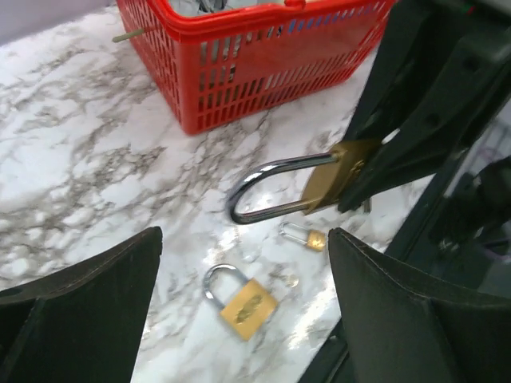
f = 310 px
The straight-line distance between the gripper tips and the small brass padlock seen at (252, 305) is 30 centimeters.
